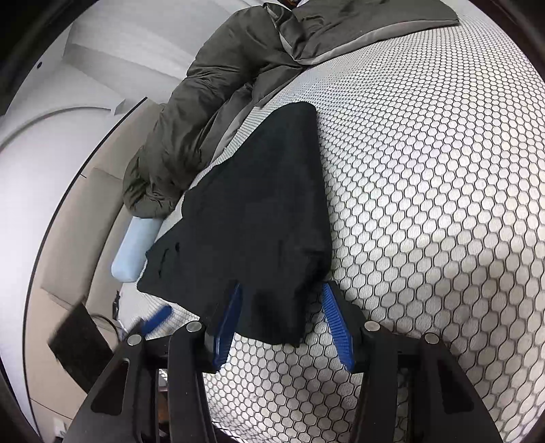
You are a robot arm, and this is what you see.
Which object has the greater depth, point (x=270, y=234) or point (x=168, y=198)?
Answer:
point (x=168, y=198)
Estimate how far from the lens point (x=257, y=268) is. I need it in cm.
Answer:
19.5 cm
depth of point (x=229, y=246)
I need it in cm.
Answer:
24.5 cm
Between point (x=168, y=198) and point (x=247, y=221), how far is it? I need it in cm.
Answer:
76.7 cm
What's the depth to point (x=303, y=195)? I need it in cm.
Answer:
18.9 cm
